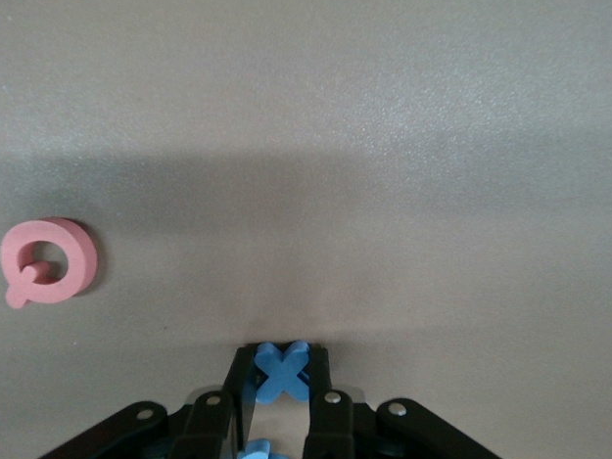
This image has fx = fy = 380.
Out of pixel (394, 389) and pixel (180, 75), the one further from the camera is pixel (394, 389).
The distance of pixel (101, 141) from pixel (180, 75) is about 1.5 inches.
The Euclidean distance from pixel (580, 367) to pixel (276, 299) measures 5.4 inches.
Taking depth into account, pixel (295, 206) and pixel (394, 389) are 3.6 inches apart.
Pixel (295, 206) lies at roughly 5.9 inches from the camera.
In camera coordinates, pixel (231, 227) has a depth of 5.9 inches.
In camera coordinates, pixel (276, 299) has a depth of 6.1 inches.
